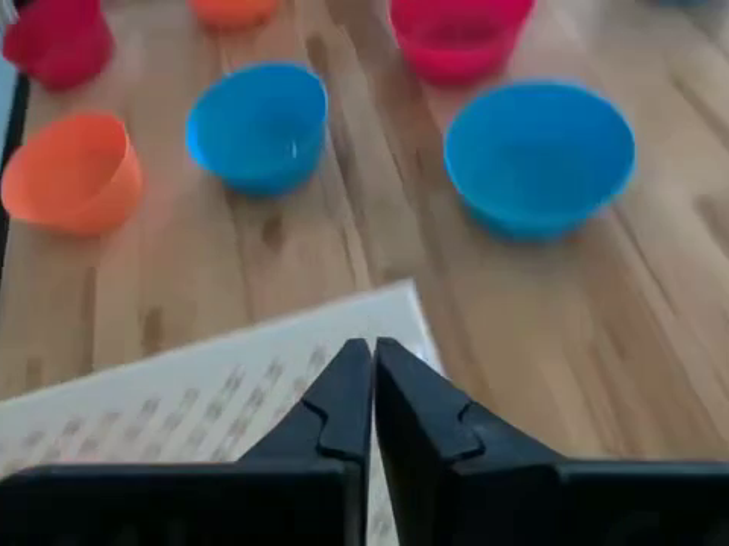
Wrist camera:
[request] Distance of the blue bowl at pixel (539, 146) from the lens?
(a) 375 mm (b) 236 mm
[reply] a
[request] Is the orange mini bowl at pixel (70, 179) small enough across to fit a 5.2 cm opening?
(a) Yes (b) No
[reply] b
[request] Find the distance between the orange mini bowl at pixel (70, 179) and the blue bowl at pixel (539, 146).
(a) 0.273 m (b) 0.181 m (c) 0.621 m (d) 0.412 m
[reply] d
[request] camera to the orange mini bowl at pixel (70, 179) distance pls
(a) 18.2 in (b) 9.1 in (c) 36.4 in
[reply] a
